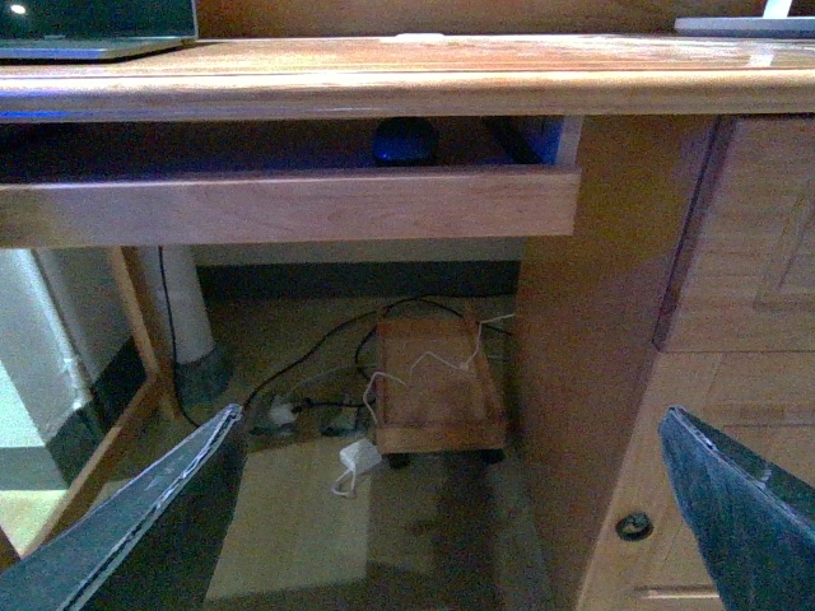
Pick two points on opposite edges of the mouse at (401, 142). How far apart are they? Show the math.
Real size ≈ 4.6 cm
Edges: (372, 142), (437, 142)
Apparent size = 437 - 372 = 65 px
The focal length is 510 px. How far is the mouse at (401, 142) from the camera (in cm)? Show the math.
Depth = focal length · real size / apparent size = 510 · 4.6 / 65 = 36.1 cm
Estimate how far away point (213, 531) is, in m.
0.09
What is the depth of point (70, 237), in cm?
35.6
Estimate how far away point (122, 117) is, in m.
0.33
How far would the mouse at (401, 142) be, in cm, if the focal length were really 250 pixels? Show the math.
Depth = focal length · real size / apparent size = 250 · 4.6 / 65 = 17.7 cm
